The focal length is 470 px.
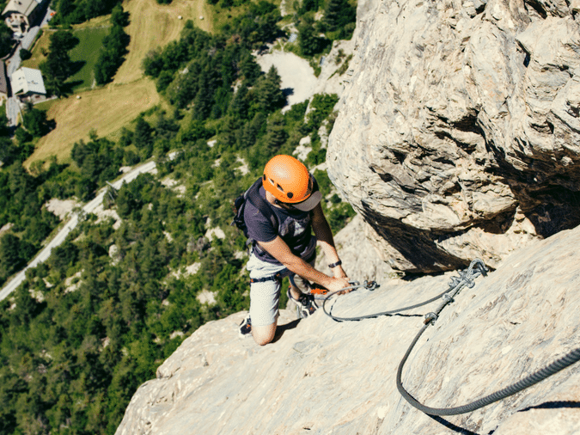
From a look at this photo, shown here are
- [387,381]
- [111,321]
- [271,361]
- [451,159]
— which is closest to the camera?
[387,381]

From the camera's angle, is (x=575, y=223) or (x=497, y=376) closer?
(x=497, y=376)

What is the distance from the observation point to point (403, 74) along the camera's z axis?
6820 mm

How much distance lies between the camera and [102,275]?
46299mm

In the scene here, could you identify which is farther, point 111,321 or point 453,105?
point 111,321

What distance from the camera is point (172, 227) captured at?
45.3m

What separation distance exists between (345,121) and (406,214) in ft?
6.84

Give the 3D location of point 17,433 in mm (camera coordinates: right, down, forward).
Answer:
(-22330, 17817, 41173)

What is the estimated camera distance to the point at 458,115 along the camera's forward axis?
599cm

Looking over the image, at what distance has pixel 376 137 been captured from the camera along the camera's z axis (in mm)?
7327

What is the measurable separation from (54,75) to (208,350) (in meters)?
68.0

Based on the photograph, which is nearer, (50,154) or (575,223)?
(575,223)

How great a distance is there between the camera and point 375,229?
972 cm

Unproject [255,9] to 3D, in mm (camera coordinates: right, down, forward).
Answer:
(-4412, -27360, 61537)

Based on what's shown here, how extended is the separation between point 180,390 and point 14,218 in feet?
182

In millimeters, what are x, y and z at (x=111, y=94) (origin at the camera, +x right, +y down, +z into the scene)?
(-23796, -16488, 64692)

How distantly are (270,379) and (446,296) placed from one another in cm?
332

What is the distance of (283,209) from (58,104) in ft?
225

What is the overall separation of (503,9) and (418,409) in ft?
14.5

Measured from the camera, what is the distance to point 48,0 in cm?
8069

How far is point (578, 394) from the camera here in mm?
3001

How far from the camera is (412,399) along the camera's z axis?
12.6ft

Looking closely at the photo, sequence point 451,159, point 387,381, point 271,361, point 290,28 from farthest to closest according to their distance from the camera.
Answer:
point 290,28
point 271,361
point 451,159
point 387,381
